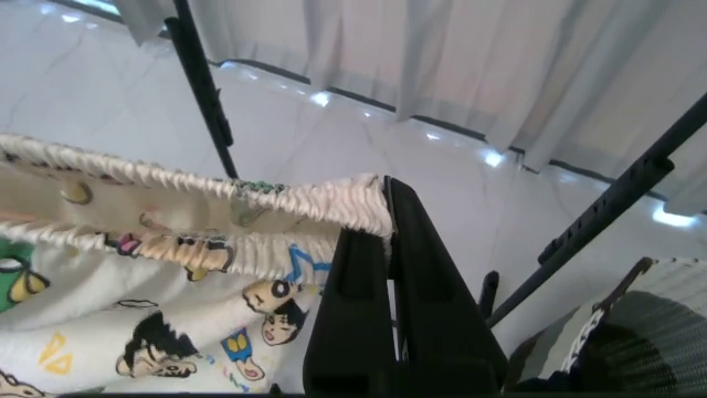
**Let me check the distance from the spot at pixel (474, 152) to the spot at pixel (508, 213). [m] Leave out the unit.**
0.29

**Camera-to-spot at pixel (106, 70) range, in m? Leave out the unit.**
1.64

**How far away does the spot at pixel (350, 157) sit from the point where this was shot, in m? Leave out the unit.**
1.40

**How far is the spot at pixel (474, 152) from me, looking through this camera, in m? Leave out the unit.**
1.42

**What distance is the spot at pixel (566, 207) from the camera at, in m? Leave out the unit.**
1.28

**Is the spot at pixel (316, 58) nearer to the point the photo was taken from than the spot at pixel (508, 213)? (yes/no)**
No.

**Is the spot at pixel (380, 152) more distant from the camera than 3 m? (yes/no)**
No.

